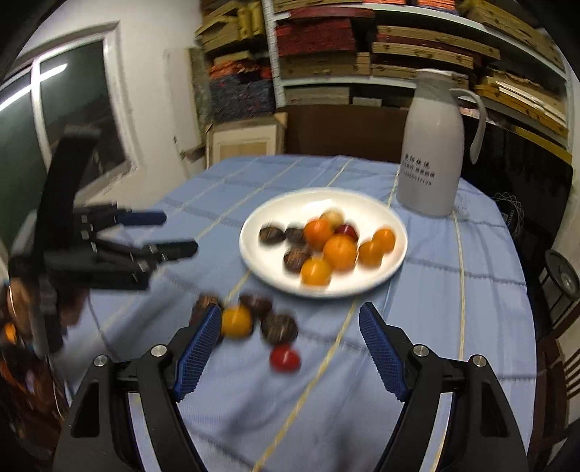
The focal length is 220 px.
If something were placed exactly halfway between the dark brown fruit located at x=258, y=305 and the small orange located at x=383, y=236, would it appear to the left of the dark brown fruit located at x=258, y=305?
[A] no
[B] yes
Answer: [A]
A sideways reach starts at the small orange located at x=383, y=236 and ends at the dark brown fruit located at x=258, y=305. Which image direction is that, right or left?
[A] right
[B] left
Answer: [B]
